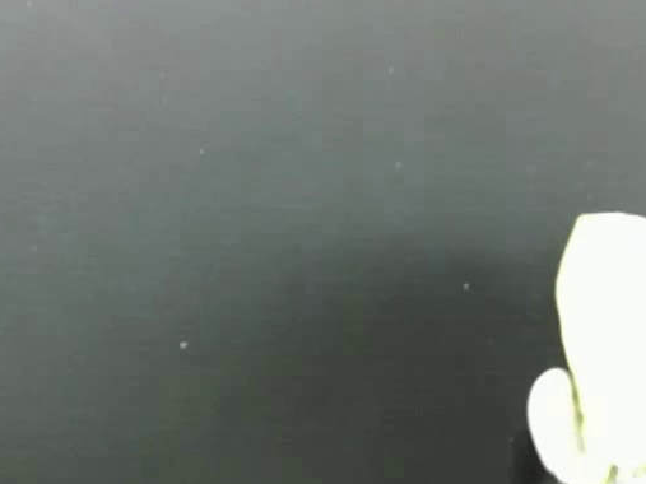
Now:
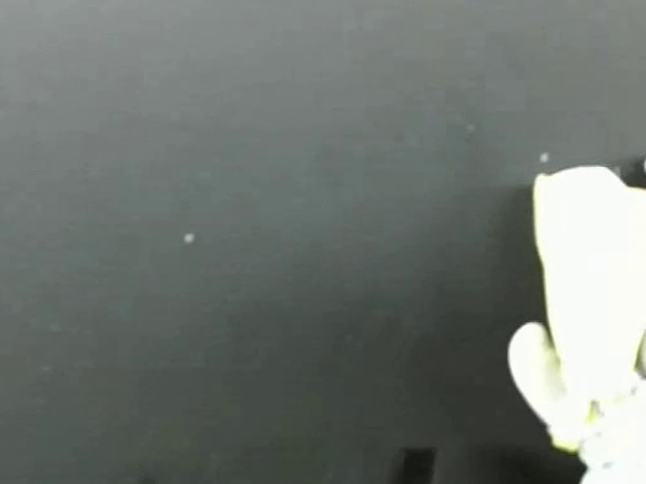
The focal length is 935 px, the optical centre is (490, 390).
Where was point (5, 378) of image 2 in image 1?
[35, 452]
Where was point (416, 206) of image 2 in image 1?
[365, 324]
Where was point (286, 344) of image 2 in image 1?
[261, 428]
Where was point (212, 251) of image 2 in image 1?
[202, 356]
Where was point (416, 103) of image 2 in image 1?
[365, 246]
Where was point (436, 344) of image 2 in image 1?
[382, 430]
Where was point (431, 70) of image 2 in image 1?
[377, 221]
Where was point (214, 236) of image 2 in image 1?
[204, 344]
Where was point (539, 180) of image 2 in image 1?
moved
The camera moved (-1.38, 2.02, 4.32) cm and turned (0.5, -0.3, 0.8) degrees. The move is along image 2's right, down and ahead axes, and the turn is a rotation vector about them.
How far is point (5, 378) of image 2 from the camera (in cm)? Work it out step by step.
In image 1: (35, 452)
Lens distortion: small
Without the rotation = (35, 452) rotated by (-0.5, 0.3, -0.8) degrees = (42, 466)
Disparity in y = 466 - 378 = 88 px
Pixels from centre = 466 - 390 = 76 px
Depth = (focal length * move down - pixels from centre * move ahead) / disparity = (935 * 2.02 - 76 * 4.32) / 88 = (1888.7 - 328.32) / 88 = 1560.38 / 88 = 17.7 cm
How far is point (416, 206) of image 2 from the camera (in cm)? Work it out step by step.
In image 1: (365, 324)
Lens distortion: small
Without the rotation = (365, 324) rotated by (-0.5, 0.3, -0.8) degrees = (369, 334)
Disparity in y = 334 - 206 = 128 px
Pixels from centre = 334 - 390 = -56 px
Depth = (focal length * move down - pixels from centre * move ahead) / disparity = (935 * 2.02 - (-56) * 4.32) / 128 = (1888.7 - (-241.92)) / 128 = 2130.62 / 128 = 16.6 cm
